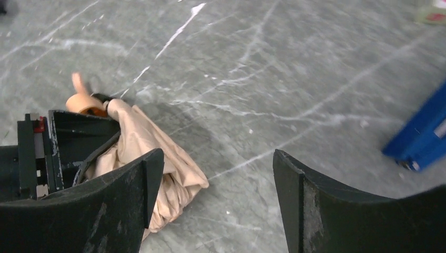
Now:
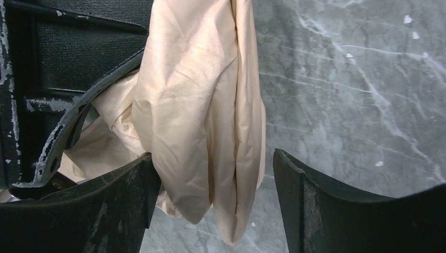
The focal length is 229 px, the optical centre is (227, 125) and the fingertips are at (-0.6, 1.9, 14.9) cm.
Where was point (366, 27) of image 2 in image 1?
[195, 88]
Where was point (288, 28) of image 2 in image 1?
[167, 109]
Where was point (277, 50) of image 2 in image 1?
[170, 120]
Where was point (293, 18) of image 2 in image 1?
[167, 105]
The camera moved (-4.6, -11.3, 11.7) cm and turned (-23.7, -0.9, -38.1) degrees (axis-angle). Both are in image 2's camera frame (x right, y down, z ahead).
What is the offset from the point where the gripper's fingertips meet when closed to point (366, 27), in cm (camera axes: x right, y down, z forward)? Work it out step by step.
In image 1: (195, 88)
Lens distortion: small
Without the rotation = (195, 88) rotated by (23.7, 0.9, 38.1) degrees = (263, -29)
Parallax in x = 263 − 366 = -103 px
Pixels from centre = 263 − 227 = 36 px
Depth = (focal length × move right − pixels from centre × move ahead) ÷ parallax = (229 × (-4.6) − 36 × 11.7) ÷ (-103) = (-1053.4 − 421.2) ÷ (-103) = -1474.6 ÷ (-103) = 14.3 cm
Right of the camera = (x − centre x) × depth ÷ focal length = (366 − 227) × 14.3 ÷ 229 = 8.7 cm
Down from the camera = (y − centre y) × depth ÷ focal length = (27 − 125) × 14.3 ÷ 229 = -6.1 cm
Offset = (right, down, depth) − fingertips = (8.7, -6.1, 14.3) − (-0.6, 1.9, 14.9) = (9.3, -8.0, -0.6) cm
Between the fingers? no
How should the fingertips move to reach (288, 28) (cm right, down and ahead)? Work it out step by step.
In image 1: (167, 109)
Lens distortion: small
Without the rotation = (167, 109) rotated by (23.7, 0.9, 38.1) degrees = (222, -28)
Parallax in x = 222 − 288 = -66 px
Pixels from centre = 222 − 227 = -5 px
Depth = (focal length × move right − pixels from centre × move ahead) ÷ parallax = (229 × (-4.6) − (-5) × 11.7) ÷ (-66) = (-1053.4 − (-58.5)) ÷ (-66) = -994.9 ÷ (-66) = 15.1 cm
Right of the camera = (x − centre x) × depth ÷ focal length = (288 − 227) × 15.1 ÷ 229 = 4.0 cm
Down from the camera = (y − centre y) × depth ÷ focal length = (28 − 125) × 15.1 ÷ 229 = -6.4 cm
Offset = (right, down, depth) − fingertips = (4.0, -6.4, 15.1) − (-0.6, 1.9, 14.9) = (4.6, -8.3, 0.2) cm
Between the fingers? no
